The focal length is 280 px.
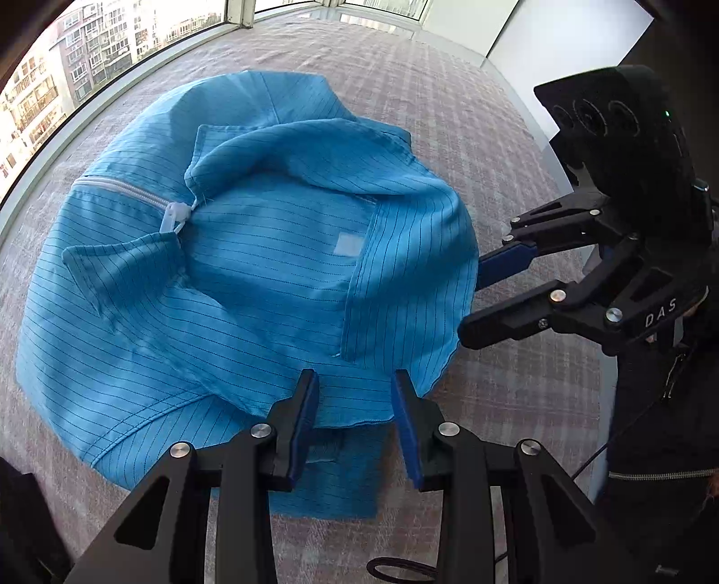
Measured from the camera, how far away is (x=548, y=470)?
0.185 ft

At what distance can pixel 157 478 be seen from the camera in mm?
53

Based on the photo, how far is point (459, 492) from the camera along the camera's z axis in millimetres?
55

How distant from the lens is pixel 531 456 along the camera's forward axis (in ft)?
0.210

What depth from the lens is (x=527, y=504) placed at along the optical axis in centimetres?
4.8

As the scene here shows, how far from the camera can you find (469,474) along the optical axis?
6.0 cm

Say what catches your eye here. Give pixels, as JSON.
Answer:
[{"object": "blue jacket", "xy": [252, 278]}]

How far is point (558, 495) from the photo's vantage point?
1.82 inches
